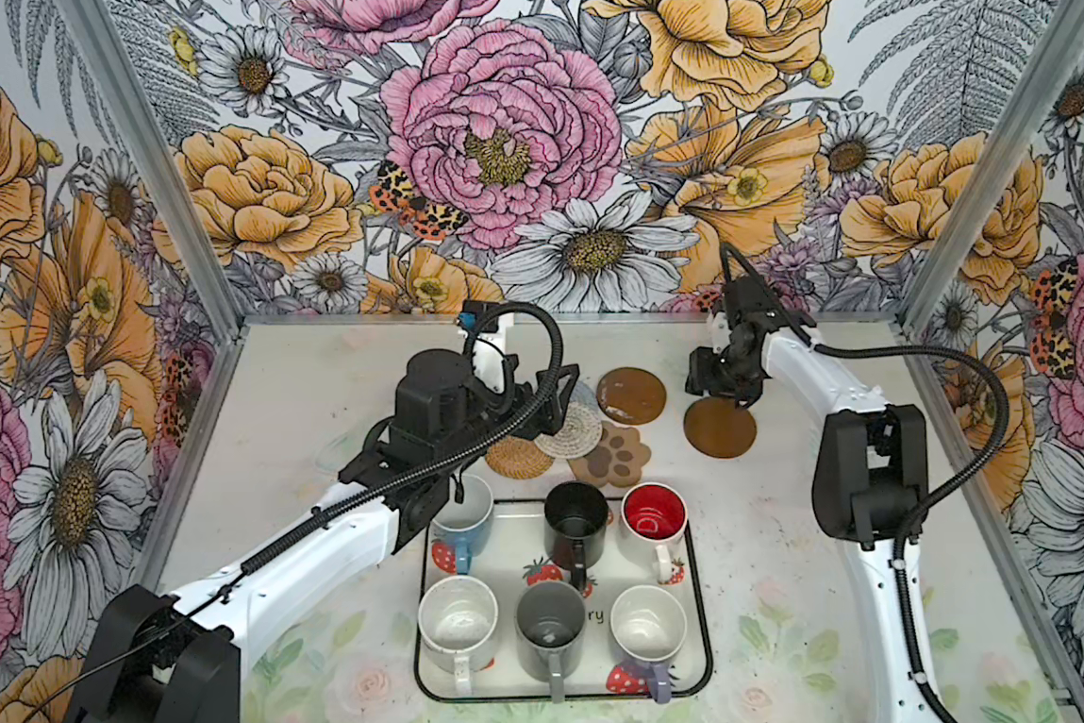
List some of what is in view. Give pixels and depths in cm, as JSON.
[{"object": "woven rattan round coaster", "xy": [515, 457], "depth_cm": 105.8}, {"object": "cork paw print coaster", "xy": [619, 457], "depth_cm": 105.9}, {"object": "scratched brown round coaster", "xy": [630, 395], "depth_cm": 114.0}, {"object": "blue mug white inside", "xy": [463, 529], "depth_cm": 86.8}, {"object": "grey mug", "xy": [551, 618], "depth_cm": 86.7}, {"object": "white mug purple handle", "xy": [647, 624], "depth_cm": 88.9}]
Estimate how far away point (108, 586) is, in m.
0.93
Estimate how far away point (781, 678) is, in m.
0.85
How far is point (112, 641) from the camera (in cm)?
44.2
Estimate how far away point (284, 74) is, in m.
0.96
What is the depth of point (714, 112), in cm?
100.6
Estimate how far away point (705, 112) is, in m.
1.00
